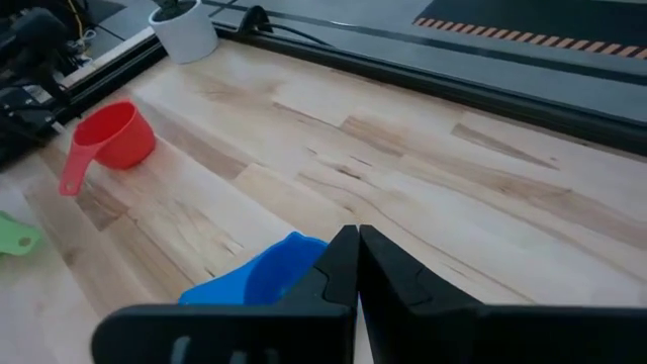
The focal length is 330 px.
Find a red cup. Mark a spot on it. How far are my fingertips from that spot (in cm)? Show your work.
Where the fingertips would meet: at (359, 239), depth: about 10.9 cm
Red cup: at (113, 140), depth: about 39.5 cm
Forward = object depth - fingertip depth = 39.5 - 10.9 = 28.6 cm
Right of the fingertips: about -27.4 cm
Down from the fingertips: about -7.3 cm
Distance = sqrt(forward^2 + right^2 + down^2) = sqrt(28.6^2 + (-27.4)^2 + (-7.3)^2) = 40.3 cm
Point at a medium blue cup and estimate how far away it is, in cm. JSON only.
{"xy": [255, 284], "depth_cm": 24.0}
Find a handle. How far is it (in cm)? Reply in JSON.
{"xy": [82, 155], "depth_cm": 39.5}
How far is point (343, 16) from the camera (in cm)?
247.1
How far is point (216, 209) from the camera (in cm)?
35.1
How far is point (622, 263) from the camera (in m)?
0.235
